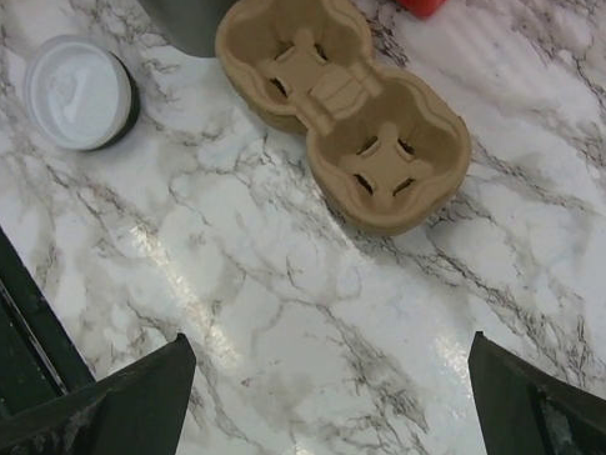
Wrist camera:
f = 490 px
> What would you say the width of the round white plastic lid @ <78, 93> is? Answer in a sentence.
Edge to edge, the round white plastic lid @ <78, 93> spans 3.8in.
